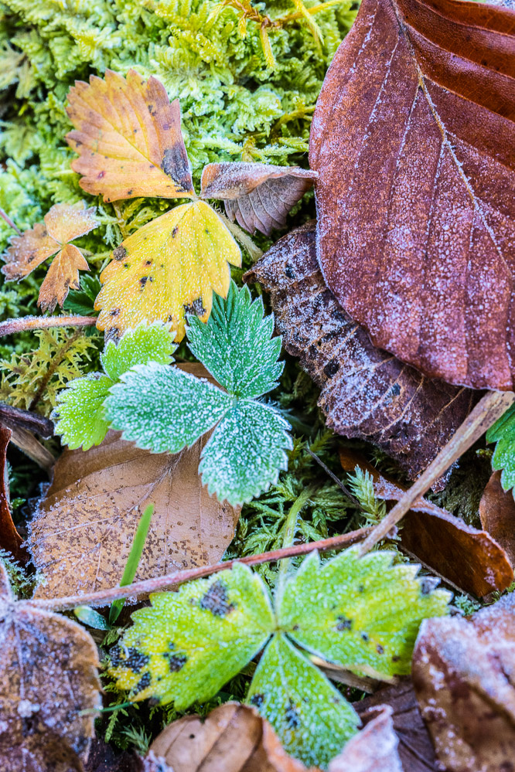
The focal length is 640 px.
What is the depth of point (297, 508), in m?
0.13
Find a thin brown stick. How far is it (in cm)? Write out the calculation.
Pixel: (196, 574)
Edges: (27, 602), (368, 532)
Size in pixels = √((368 − 27)² + (602 − 532)²) = 348 px
Real size ≈ 5.8 cm
Distance from the camera = focal length × real size ÷ size in pixels = 640 × 5.8 ÷ 348 = 10.7 cm
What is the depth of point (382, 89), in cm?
12.0
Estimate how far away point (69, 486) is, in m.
0.13
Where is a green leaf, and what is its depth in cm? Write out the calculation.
Pixel: (359, 610)
Edges: (277, 603), (445, 613)
Size in pixels = √((445 − 277)² + (613 − 603)²) = 168 px
Real size ≈ 2.6 cm
Distance from the camera = focal length × real size ÷ size in pixels = 640 × 2.6 ÷ 168 = 9.9 cm
